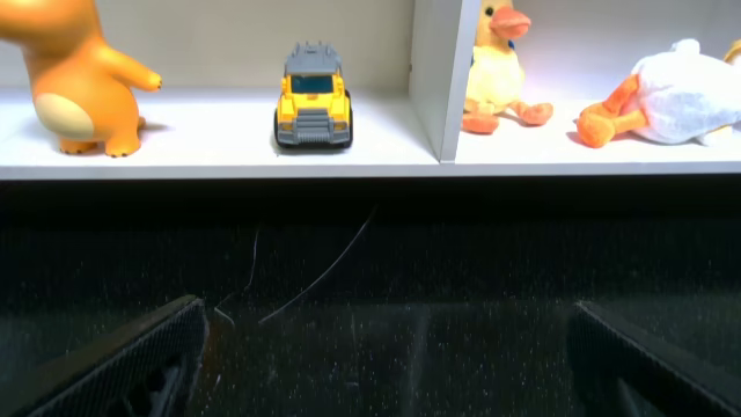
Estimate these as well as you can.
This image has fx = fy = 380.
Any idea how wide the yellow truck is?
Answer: I'd put it at 52 mm.
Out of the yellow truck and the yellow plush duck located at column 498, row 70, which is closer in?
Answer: The nearer one is the yellow truck.
